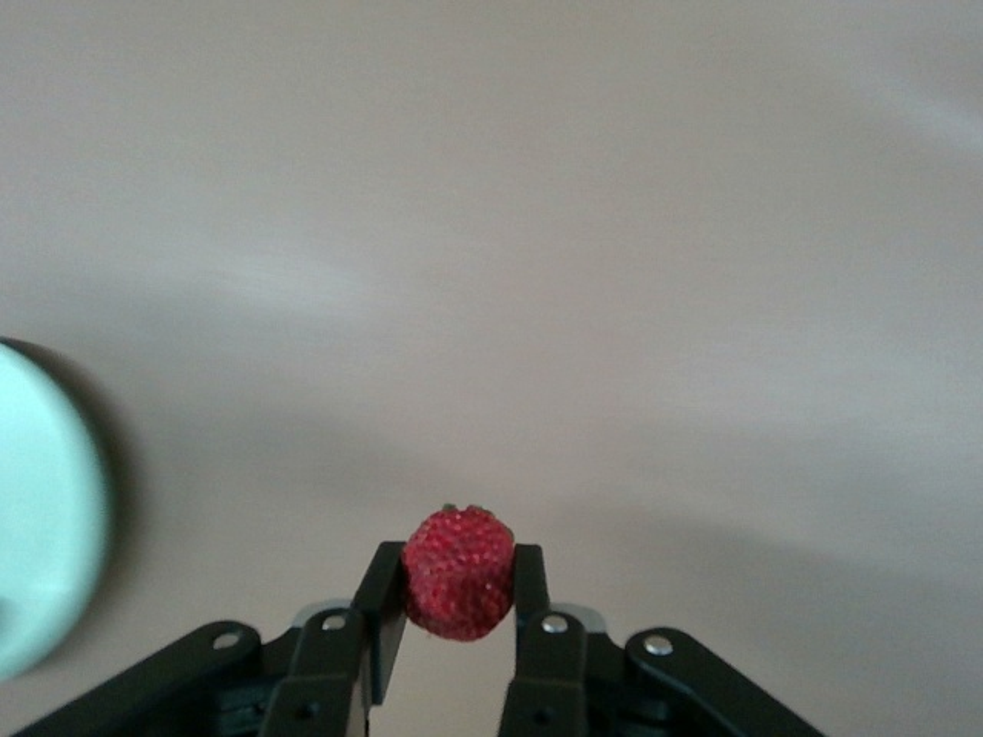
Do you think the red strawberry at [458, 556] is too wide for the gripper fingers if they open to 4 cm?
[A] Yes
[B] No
[B] No
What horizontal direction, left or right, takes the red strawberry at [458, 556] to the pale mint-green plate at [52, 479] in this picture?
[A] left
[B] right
[A] left
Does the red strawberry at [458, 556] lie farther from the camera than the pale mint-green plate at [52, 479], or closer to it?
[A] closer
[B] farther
[A] closer
